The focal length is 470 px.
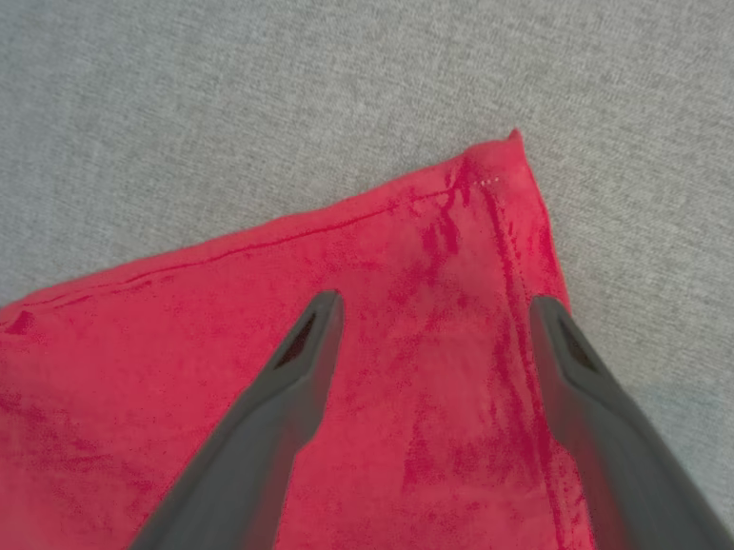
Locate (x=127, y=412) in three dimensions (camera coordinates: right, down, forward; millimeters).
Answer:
(-86, 49, 178)

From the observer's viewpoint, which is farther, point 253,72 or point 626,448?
point 253,72

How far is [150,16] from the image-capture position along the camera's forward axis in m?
0.161

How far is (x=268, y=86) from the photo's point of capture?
0.155m

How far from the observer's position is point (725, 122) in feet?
0.424

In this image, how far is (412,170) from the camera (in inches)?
5.83

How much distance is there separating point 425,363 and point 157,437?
101 millimetres

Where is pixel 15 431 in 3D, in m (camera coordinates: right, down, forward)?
(-0.133, 0.060, 0.189)

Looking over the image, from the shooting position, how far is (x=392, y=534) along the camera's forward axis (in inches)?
6.38

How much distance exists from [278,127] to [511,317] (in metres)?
0.097

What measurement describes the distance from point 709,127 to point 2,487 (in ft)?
0.940

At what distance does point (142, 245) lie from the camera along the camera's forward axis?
170 mm

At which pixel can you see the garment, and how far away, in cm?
[419, 341], 15.3 cm

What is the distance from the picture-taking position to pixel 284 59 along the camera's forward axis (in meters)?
0.153

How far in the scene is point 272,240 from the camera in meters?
0.159

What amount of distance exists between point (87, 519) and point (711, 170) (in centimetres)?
25.1

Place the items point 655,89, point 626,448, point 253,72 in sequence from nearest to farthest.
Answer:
point 626,448 < point 655,89 < point 253,72

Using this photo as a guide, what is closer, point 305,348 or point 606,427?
point 606,427
